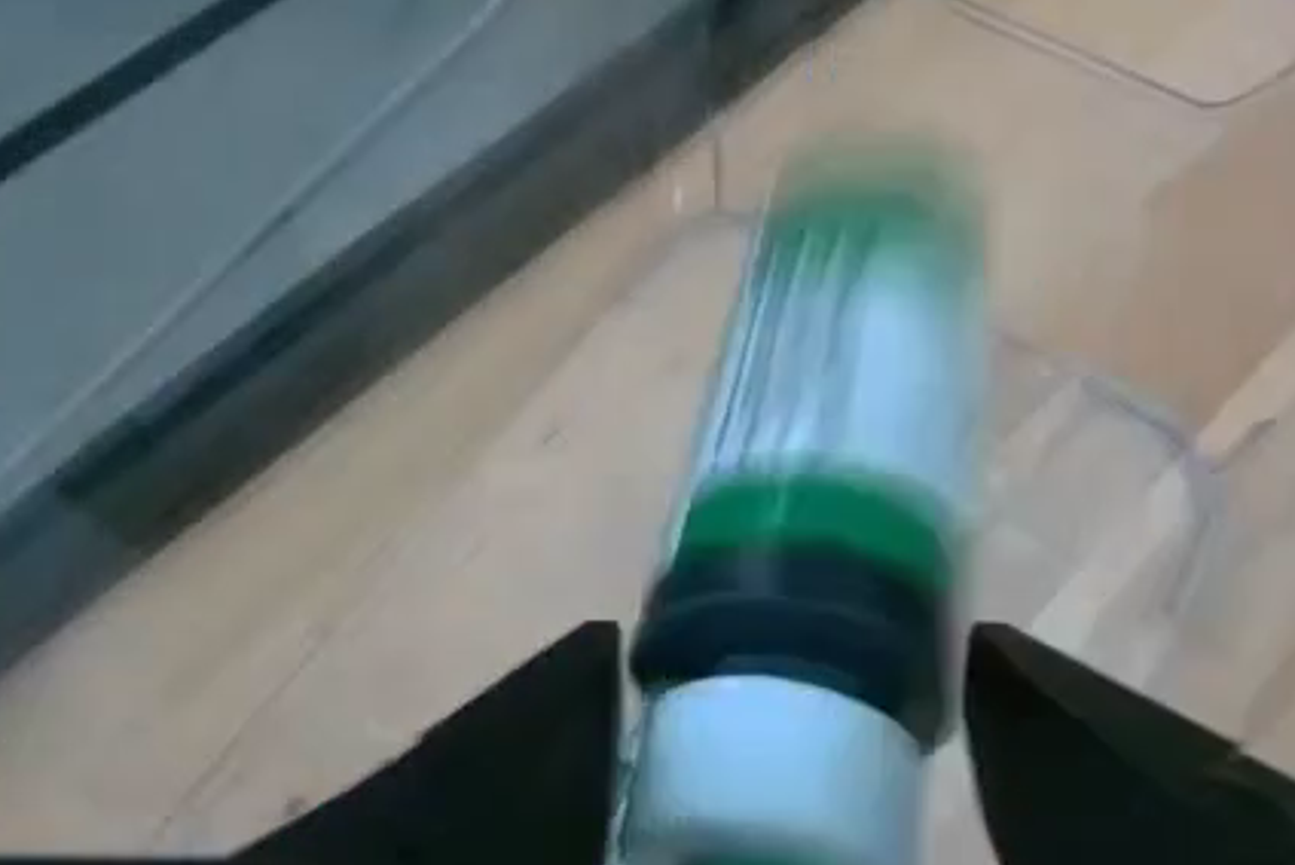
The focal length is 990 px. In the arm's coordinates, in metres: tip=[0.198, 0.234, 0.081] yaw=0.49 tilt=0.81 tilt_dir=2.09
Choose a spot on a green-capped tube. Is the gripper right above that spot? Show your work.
Green-capped tube: at (820, 582)
Going straight down, the gripper lands at: (790, 668)
Error right in the picture: about 0.003 m
Error up in the picture: about 0.003 m
Picture right, in the arm's axes = (cos(yaw), sin(yaw)) = (cos(0.49), sin(0.49)) = (0.882, 0.471)
Picture up, in the arm's axes = (-sin(yaw), cos(yaw)) = (-0.471, 0.882)
Move = error right * picture right + error up * picture up = 0.003 * (0.882, 0.471) + 0.003 * (-0.471, 0.882) = (0.001, 0.004) m
Target = tip + move = (0.198, 0.234) + (0.001, 0.004) = (0.199, 0.238) m
Distance to move = sqrt(0.001^2 + 0.004^2) = 0.004 m
Lined up (within 0.02 m)? 0.004 < 0.02, so yes
